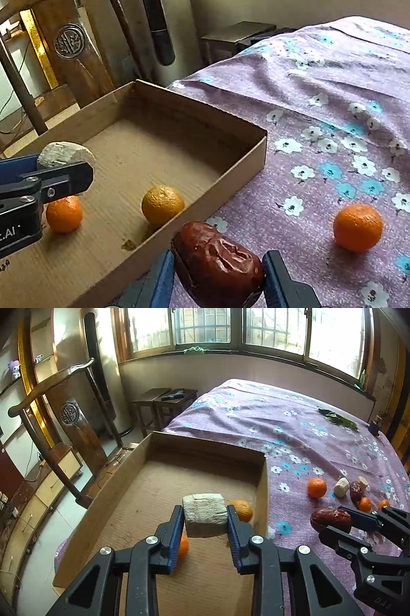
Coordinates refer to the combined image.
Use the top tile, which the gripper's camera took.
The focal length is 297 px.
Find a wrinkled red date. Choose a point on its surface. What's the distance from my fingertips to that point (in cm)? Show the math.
Where the fingertips would meet: at (217, 262), depth ≈ 12.9 cm
Wrinkled red date: at (217, 270), depth ≈ 10.8 cm
Ahead = object depth − fingertip depth = 10.8 − 12.9 = -2.1 cm
Right of the fingertips ≈ 0.0 cm
Down from the fingertips ≈ -0.3 cm
Distance = √(ahead² + right² + down²) = √((-2.1)² + 0.0² + (-0.3)²) = 2.1 cm
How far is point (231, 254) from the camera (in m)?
0.114
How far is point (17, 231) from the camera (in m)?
0.098
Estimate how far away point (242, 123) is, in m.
0.264
